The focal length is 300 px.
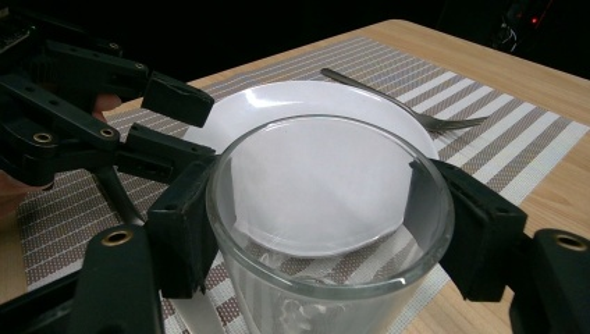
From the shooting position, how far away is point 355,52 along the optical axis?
16.33 inches

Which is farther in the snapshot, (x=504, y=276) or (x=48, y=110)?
(x=48, y=110)

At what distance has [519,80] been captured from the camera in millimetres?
363

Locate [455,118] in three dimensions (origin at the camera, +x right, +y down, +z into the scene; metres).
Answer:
(0.161, -0.048, 0.300)

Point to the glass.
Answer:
[327, 230]

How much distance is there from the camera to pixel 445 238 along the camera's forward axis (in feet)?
0.224

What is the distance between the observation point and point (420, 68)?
0.381 m

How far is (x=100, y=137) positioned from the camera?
125 mm

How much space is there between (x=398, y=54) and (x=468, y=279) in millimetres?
393

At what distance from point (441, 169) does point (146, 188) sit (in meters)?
0.211

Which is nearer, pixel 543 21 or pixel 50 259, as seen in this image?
pixel 50 259

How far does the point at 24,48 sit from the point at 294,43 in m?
1.160

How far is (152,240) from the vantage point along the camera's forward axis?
6.9cm

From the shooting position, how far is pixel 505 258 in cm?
7.1

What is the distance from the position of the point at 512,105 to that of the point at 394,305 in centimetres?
34.4

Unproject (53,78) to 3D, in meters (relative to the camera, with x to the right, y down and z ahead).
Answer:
(-0.125, -0.046, 0.156)

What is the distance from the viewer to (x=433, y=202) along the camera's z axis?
0.081 metres
